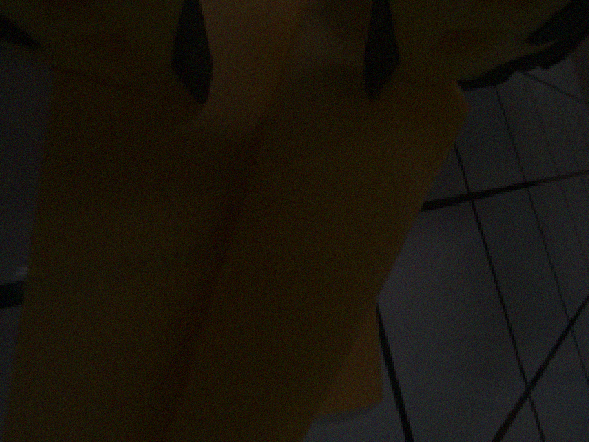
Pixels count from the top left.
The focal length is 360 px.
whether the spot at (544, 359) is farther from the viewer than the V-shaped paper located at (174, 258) Yes
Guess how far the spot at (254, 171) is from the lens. That's 9.3 centimeters.
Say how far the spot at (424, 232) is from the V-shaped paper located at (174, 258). Somewhere around 10.6 centimeters.
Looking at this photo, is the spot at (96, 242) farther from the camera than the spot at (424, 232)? No
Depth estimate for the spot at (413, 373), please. Approximately 12.2 centimeters.
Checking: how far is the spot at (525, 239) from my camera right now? Maybe 22.6 centimeters.
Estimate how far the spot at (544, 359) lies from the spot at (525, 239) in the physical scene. roughly 7.1 centimeters
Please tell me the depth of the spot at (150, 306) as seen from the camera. Estimated at 7.3 centimeters.
